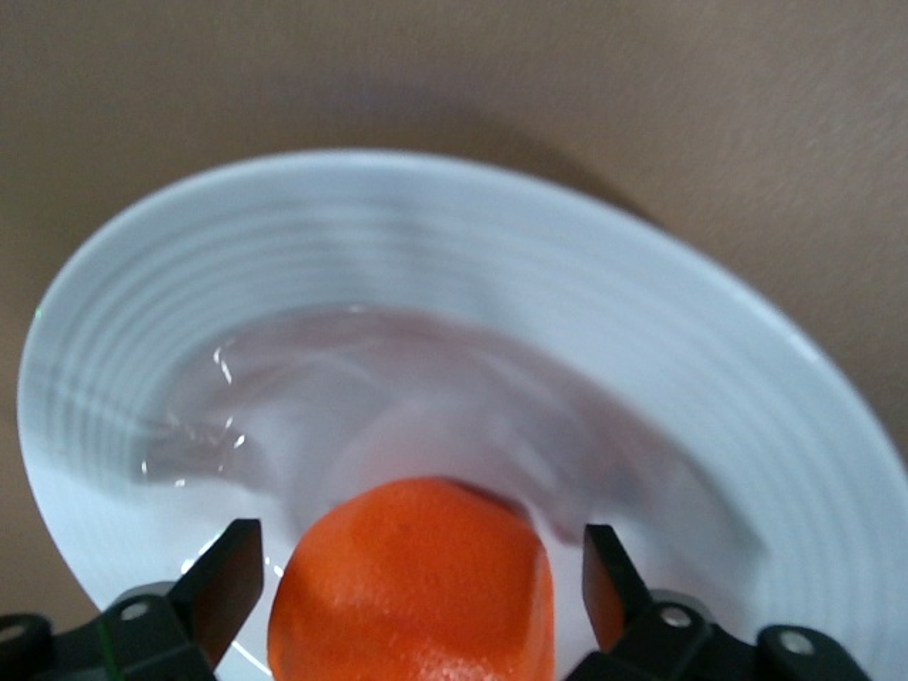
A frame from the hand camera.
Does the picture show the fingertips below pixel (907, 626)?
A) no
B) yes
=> A
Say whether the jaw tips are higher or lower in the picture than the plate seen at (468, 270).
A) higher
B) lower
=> B
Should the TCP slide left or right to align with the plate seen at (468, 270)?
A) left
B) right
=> B
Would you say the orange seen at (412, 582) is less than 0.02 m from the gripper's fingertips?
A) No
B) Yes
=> A
